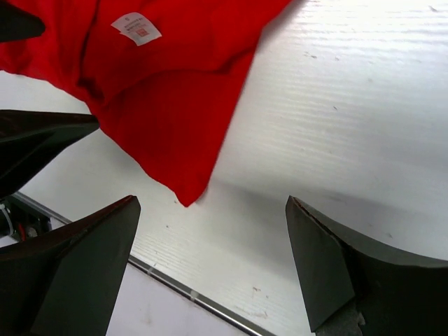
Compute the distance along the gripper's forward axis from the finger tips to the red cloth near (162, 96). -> About 11.7 centimeters.
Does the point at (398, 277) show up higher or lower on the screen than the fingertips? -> Lower.
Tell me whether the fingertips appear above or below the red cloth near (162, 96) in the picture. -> Below.
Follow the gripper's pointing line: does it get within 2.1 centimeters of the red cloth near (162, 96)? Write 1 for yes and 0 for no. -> 0
